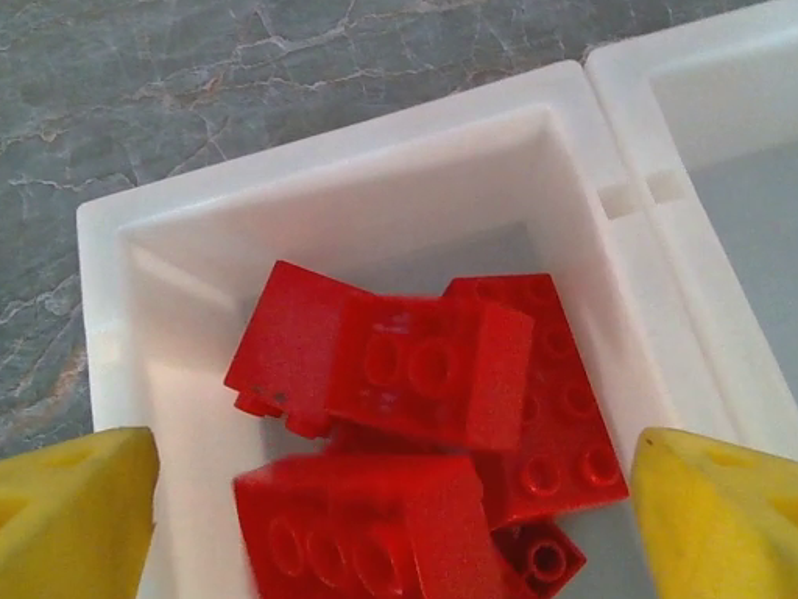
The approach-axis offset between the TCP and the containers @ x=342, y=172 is 60 mm.
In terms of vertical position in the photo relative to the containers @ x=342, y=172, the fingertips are further down.
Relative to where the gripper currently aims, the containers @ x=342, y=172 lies 12 mm left and 24 mm up.
